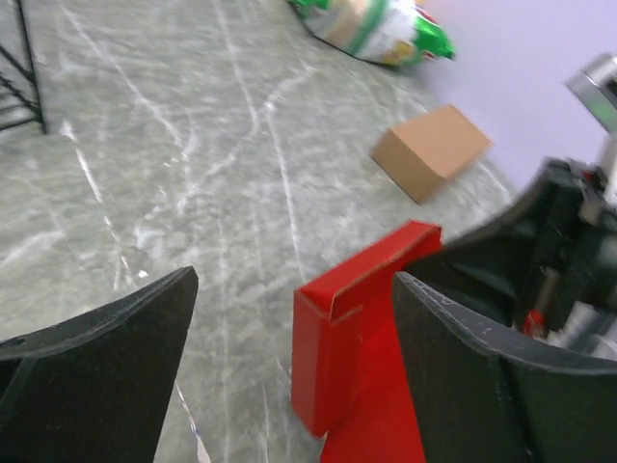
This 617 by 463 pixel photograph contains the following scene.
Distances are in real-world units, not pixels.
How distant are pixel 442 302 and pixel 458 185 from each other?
1.629ft

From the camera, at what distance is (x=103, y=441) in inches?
3.32

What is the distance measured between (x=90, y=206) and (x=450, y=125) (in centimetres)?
47.0

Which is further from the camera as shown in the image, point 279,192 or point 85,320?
point 279,192

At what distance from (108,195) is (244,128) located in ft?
0.582

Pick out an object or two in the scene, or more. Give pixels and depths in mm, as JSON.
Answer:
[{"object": "box", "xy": [333, 367], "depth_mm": 185}]

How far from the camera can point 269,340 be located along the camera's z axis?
30.9 cm

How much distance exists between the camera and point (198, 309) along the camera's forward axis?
0.300m

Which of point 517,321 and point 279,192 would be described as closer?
point 517,321

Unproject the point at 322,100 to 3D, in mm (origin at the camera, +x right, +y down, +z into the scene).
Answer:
(22, -191, 541)

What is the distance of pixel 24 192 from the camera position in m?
0.297

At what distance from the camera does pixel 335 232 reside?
40.6 cm

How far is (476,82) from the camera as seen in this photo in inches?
26.56

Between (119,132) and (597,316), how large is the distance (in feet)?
2.103

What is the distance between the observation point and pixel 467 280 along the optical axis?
0.829 ft

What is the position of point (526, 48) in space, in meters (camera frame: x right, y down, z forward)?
(0.353, -0.298, 0.601)

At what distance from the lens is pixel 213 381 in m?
0.275

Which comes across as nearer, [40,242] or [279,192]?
[40,242]
